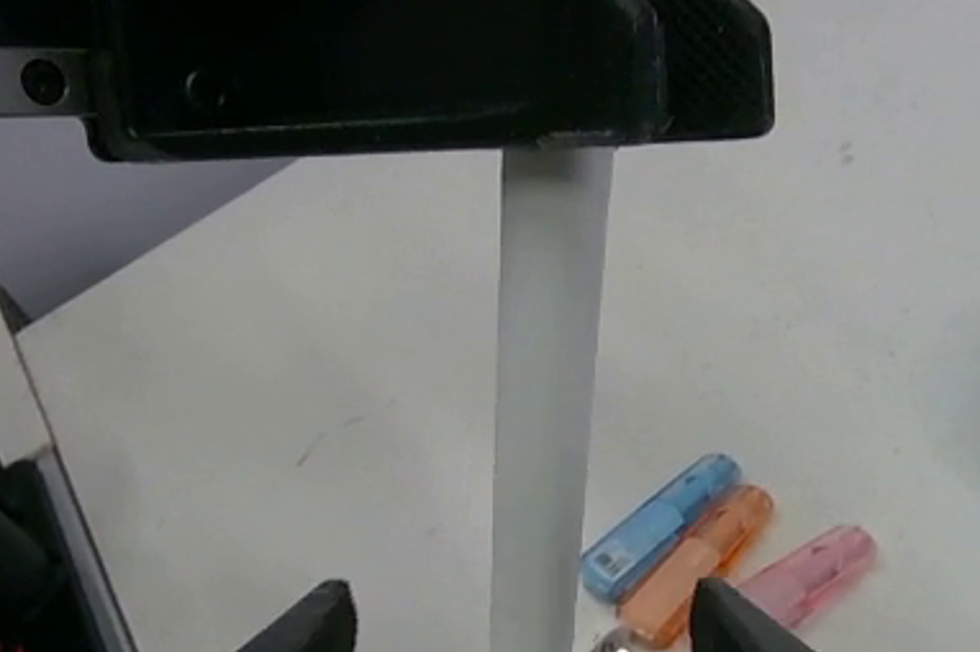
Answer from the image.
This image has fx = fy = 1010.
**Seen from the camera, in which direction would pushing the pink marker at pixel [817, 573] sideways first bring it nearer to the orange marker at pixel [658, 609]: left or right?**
Left.

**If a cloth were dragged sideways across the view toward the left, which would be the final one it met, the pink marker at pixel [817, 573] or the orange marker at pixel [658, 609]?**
The orange marker.

